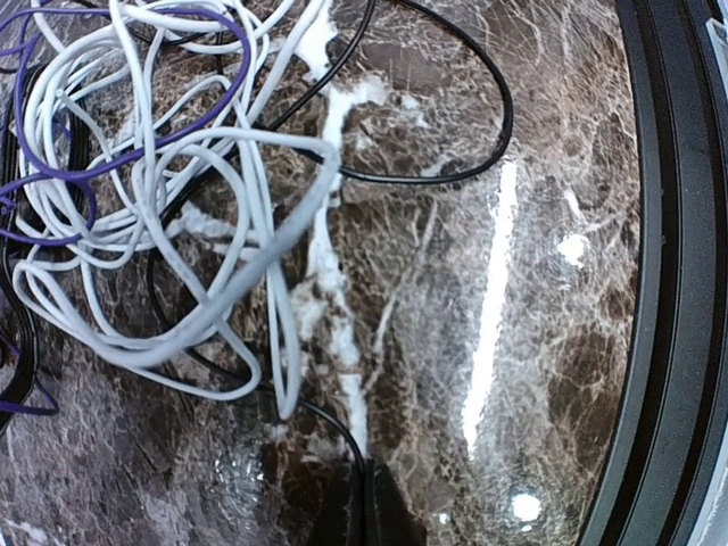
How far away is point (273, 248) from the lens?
9.7 cm

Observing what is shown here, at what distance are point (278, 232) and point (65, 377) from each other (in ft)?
0.287

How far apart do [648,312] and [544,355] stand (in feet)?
0.132

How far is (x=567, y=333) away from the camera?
0.319ft

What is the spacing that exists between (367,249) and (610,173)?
0.080 meters

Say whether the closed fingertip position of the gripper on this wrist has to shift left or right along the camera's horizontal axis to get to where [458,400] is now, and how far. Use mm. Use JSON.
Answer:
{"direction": "right", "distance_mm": 25}

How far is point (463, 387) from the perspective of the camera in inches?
3.82

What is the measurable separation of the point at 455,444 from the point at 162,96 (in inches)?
5.47

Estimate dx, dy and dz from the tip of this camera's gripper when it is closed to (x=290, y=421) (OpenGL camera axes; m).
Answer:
(-0.019, 0.015, -0.006)

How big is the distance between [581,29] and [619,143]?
0.048 meters

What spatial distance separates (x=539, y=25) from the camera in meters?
0.108

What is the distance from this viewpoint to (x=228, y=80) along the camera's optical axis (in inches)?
4.26

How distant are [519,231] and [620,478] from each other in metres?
0.086

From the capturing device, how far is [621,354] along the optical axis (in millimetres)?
96

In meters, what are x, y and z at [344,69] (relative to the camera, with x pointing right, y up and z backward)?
(-0.003, 0.062, -0.107)

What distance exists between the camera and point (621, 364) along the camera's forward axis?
0.314 ft

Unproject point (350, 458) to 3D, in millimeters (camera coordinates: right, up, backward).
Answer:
(-1, -49, -96)

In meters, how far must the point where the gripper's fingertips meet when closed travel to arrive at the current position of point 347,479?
0.005

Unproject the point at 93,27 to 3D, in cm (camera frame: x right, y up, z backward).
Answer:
(-11.0, 10.3, -11.5)

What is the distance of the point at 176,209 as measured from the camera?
0.105 m

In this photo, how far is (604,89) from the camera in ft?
0.342

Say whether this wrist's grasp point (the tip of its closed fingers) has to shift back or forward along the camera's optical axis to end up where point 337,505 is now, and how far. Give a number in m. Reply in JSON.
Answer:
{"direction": "back", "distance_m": 0.019}
